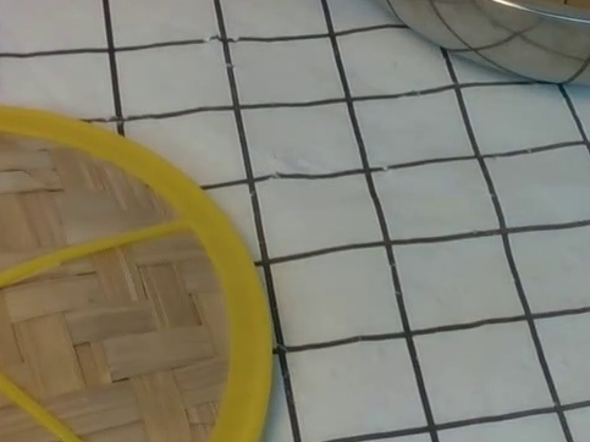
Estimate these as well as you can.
**In this picture, how far from the camera is pixel (528, 266)? A rough figure will do.**
about 418mm

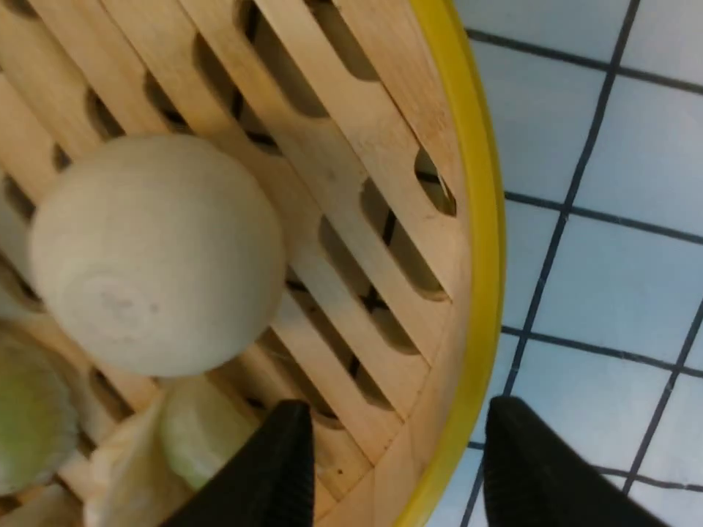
**In this picture, how far from the camera is pixel (45, 173)? A rough figure will do.**
about 160mm

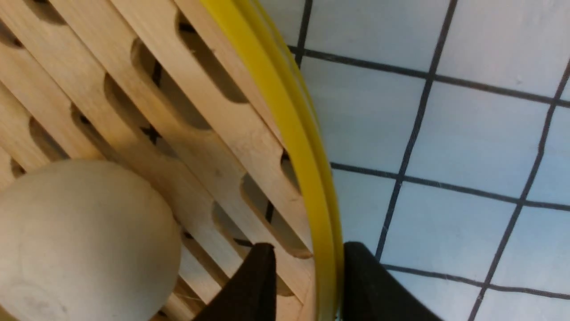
**In this picture, how far from the camera is pixel (41, 58)? A rough figure will do.**
about 117mm

